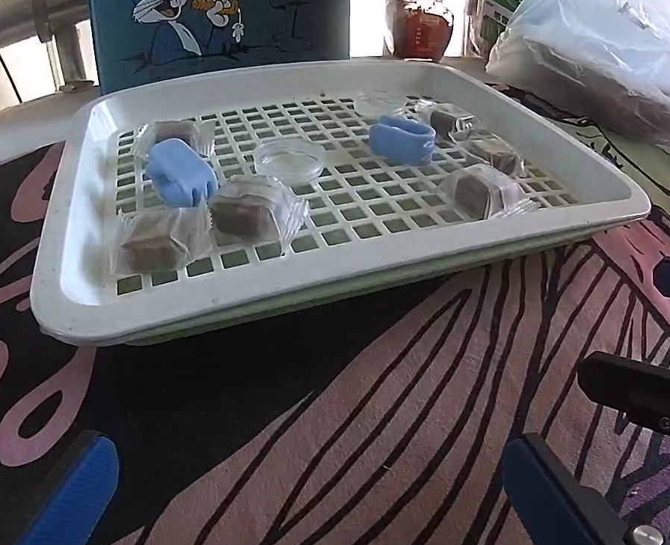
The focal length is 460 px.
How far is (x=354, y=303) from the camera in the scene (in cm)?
19.7

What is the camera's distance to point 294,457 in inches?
5.58

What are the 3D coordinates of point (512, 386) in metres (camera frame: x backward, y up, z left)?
(-0.167, -0.044, -0.070)

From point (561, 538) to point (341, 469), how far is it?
0.080 metres

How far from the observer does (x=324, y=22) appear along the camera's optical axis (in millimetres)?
423

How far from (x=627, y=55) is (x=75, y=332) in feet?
1.821

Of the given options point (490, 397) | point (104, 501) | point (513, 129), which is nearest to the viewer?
point (104, 501)

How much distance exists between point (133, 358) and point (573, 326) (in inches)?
7.60

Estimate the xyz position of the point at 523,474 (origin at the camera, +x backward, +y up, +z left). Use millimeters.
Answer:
(-96, -47, -46)

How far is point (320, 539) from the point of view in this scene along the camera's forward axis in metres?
0.121

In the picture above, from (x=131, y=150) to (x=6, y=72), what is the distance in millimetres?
437

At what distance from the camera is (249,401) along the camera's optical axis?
15.8cm

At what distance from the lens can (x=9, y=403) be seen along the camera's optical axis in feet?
0.468

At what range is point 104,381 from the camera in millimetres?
158

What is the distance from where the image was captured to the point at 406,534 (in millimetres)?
123

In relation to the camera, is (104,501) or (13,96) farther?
(13,96)

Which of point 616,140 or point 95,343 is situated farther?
point 616,140

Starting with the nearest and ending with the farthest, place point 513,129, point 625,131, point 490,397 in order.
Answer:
1. point 490,397
2. point 513,129
3. point 625,131

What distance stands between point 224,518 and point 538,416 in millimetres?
119

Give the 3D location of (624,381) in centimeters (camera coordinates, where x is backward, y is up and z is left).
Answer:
(-11.9, -3.2, -9.0)

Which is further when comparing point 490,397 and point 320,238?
point 320,238

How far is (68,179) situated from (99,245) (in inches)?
1.70

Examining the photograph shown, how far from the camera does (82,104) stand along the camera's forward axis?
39.3cm
